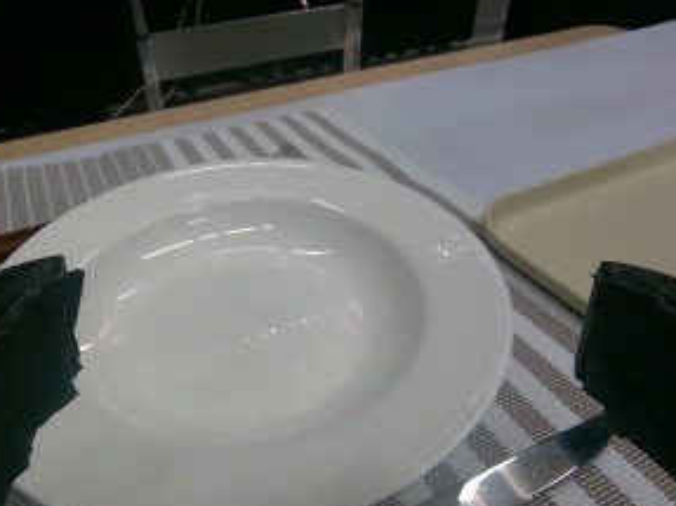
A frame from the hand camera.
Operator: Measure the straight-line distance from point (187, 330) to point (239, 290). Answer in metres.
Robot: 0.033 m
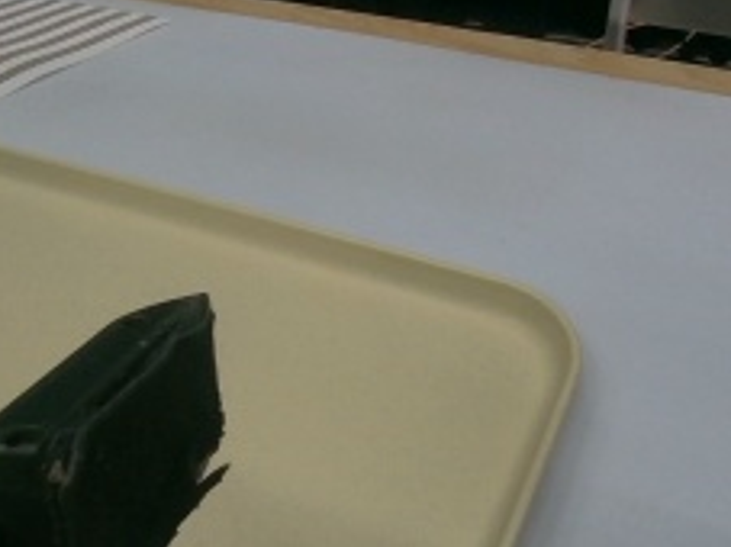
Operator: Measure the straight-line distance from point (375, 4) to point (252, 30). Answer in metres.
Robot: 1.299 m
